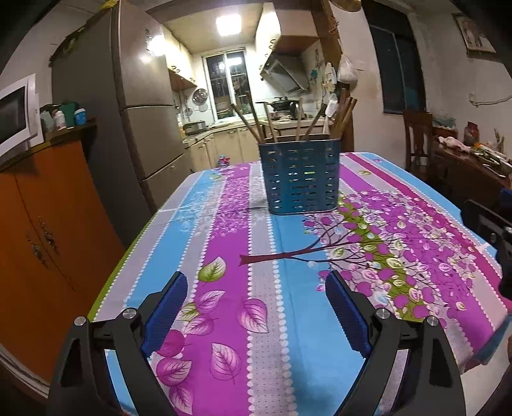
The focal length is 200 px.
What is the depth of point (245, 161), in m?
3.135
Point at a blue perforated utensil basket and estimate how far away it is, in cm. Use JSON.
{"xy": [301, 172], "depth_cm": 33.4}
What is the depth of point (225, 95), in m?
3.014
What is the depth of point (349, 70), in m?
1.047
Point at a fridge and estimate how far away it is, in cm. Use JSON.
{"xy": [137, 159], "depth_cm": 73.6}
